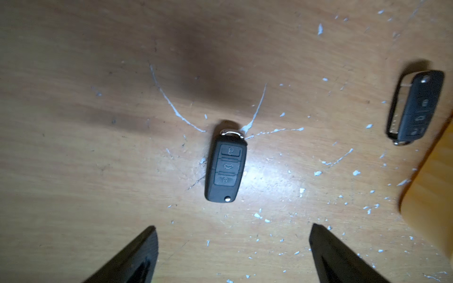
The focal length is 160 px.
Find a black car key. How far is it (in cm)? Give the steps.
Position in the image: (227, 158)
Edges: (207, 162), (243, 169)
Size in pixels = √((243 − 207)² + (169 − 162)²) = 37 px
Real size ≈ 3.4 cm
Distance from the camera = focal length × real size / size in pixels = 160 × 3.4 / 37 = 14.7 cm
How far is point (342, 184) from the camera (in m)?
0.191
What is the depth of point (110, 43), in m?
0.117
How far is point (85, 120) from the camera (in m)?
0.132
